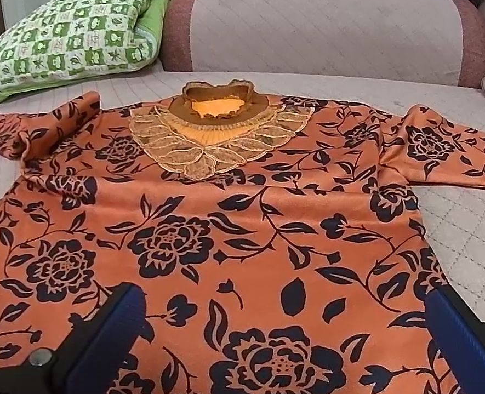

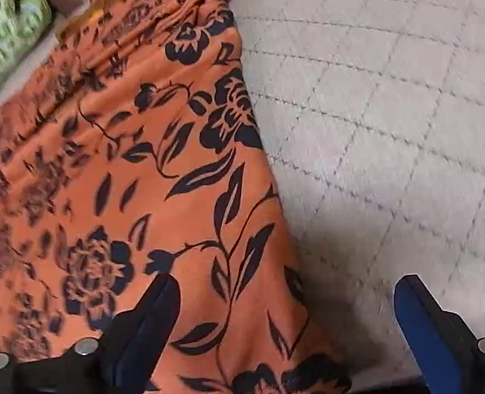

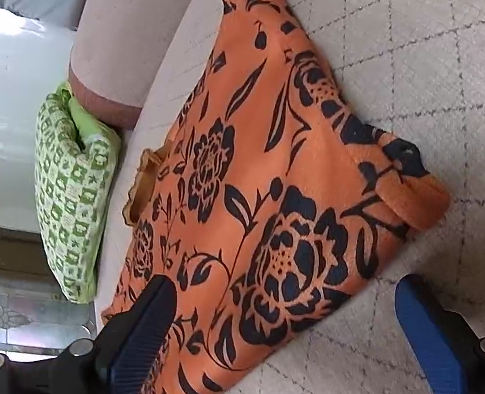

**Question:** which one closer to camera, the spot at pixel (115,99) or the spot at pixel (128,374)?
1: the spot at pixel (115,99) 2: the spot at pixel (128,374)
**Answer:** 2

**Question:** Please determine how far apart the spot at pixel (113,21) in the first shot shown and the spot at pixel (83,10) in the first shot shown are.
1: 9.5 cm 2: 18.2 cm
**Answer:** 1

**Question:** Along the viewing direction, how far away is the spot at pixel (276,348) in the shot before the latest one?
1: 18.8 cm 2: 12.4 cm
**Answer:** 2

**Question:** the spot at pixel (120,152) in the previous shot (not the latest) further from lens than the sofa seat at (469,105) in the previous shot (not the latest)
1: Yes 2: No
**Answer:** 1

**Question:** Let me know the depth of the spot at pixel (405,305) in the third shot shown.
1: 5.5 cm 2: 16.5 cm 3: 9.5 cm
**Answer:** 3

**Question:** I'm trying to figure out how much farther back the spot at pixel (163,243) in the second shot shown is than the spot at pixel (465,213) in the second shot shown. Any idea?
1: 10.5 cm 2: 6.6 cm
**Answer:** 2

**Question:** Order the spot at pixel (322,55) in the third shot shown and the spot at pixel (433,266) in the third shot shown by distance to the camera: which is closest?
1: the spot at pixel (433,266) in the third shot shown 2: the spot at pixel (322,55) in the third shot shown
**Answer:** 1

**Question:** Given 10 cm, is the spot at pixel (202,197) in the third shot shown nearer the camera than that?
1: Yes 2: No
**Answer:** 2

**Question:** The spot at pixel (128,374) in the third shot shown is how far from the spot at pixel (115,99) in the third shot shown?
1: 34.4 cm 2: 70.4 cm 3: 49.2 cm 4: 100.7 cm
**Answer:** 2

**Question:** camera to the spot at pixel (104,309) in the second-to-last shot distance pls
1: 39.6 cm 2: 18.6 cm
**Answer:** 2

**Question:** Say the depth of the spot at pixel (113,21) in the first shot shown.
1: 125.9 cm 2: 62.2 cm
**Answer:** 2

